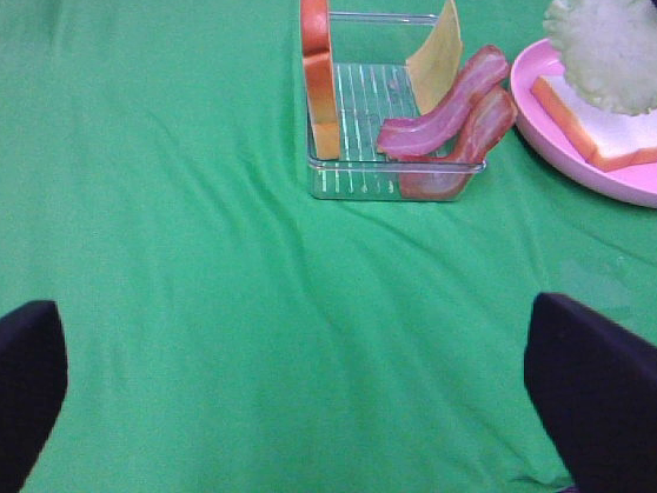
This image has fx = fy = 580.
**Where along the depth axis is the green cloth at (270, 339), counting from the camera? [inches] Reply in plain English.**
The depth is 15.1 inches.

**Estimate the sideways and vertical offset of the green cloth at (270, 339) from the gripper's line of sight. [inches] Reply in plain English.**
That's 0.5 inches left and 6.3 inches down.

